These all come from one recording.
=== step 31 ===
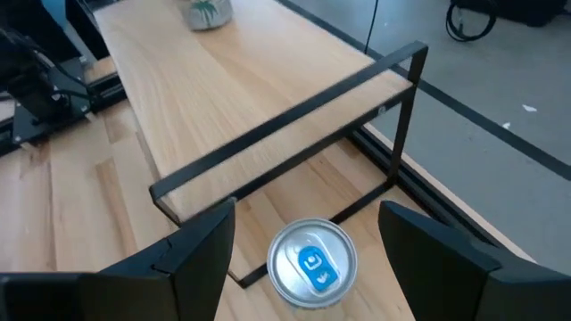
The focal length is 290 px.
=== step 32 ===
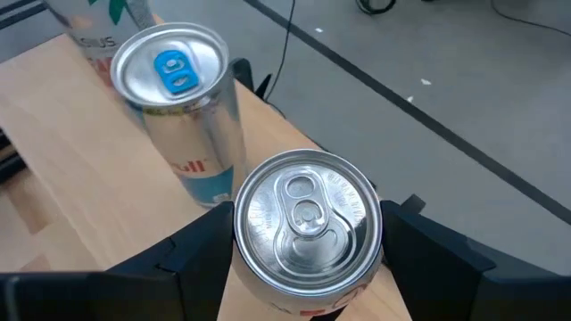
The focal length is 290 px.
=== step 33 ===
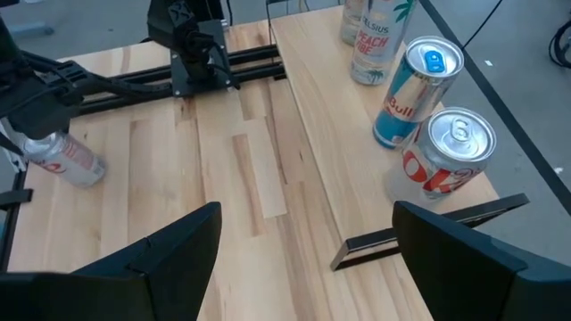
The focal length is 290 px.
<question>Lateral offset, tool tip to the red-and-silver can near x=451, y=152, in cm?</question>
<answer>right: 12.9 cm</answer>
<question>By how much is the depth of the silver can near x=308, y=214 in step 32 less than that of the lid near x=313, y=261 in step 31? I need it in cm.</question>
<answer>6.3 cm</answer>
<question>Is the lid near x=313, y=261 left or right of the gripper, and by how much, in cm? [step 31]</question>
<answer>right: 0.7 cm</answer>
